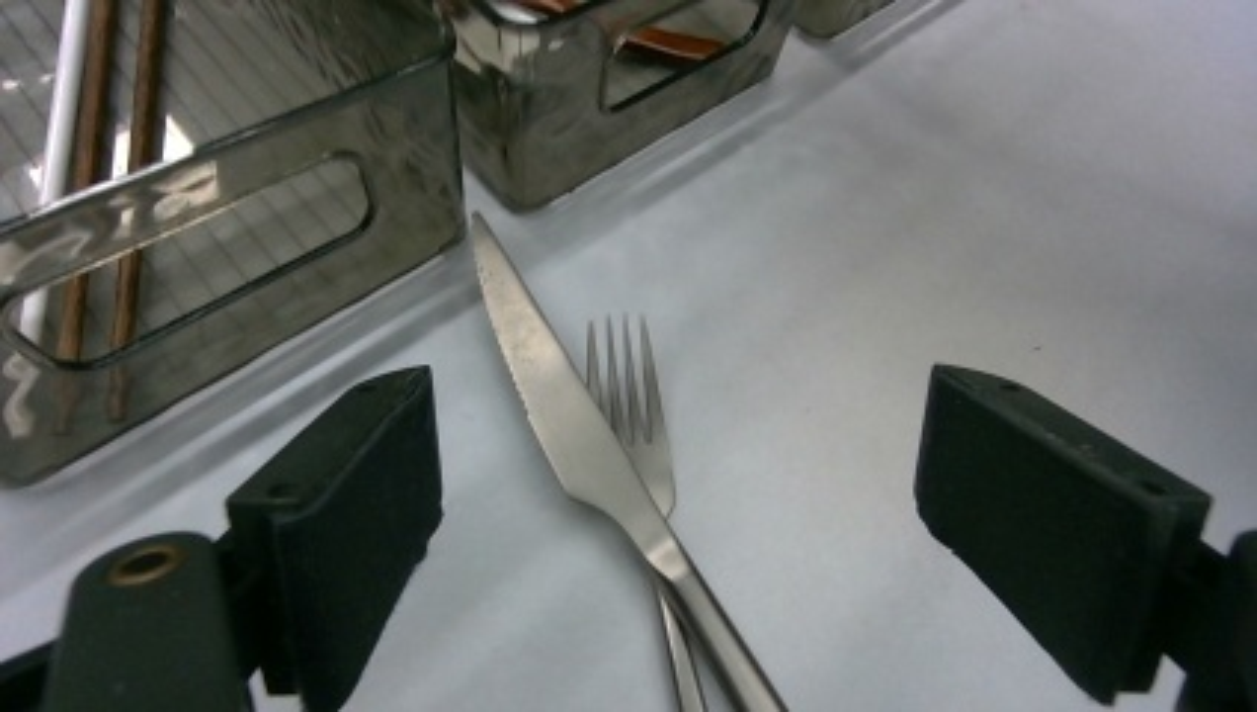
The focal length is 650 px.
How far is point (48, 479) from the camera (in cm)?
17.3
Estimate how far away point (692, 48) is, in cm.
28.8
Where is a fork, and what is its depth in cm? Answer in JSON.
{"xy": [638, 428], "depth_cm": 20.3}
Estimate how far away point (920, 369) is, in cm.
22.8
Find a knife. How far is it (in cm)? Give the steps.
Location: (579, 440)
Opposite edges: (570, 498), (630, 460)
Size in pixels = √((630 − 570)² + (498 − 460)²) = 71 px
True size ≈ 2.0 cm
Distance from the camera = focal length × true size / size in pixels = 650 × 2.0 / 71 = 18.3 cm
